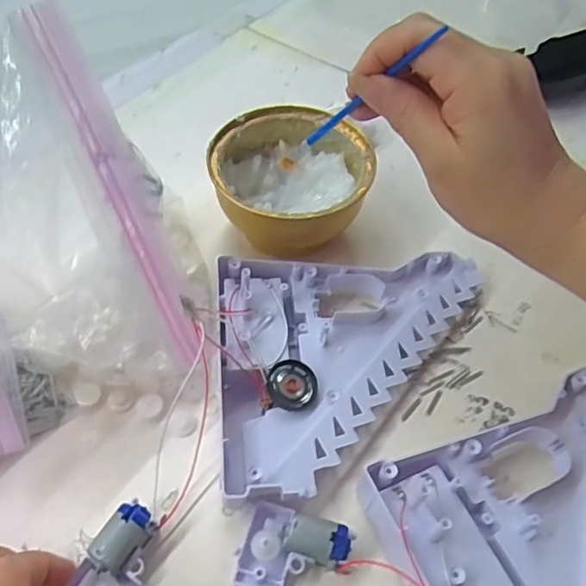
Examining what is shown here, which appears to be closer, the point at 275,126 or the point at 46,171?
the point at 46,171

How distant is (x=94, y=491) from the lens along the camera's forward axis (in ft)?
0.900

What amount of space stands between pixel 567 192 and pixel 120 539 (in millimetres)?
244

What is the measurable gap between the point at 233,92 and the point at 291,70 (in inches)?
2.30

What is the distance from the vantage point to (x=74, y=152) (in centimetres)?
26.7

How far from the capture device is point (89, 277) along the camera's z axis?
0.276m

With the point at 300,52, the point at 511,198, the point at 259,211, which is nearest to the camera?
the point at 511,198

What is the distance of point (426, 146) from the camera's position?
0.254 m

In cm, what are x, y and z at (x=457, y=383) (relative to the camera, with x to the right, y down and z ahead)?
(9.1, 5.0, 31.5)

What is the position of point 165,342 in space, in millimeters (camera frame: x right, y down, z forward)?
(-64, 25, 282)

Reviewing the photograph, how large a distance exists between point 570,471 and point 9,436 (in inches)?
10.26

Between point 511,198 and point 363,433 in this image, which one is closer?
point 511,198

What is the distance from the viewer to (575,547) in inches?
9.94

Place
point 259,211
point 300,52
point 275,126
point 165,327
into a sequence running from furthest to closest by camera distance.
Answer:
point 300,52 > point 275,126 > point 259,211 > point 165,327

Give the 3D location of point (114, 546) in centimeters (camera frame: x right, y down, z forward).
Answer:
(-7.6, 10.8, 24.2)

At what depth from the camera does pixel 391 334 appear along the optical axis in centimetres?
31.8

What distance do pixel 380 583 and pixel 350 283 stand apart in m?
0.158

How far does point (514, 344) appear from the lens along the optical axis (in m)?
0.332

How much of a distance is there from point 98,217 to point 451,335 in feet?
0.674

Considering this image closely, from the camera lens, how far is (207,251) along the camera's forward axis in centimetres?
36.7

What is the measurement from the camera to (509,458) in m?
0.288

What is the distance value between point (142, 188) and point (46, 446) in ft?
0.457
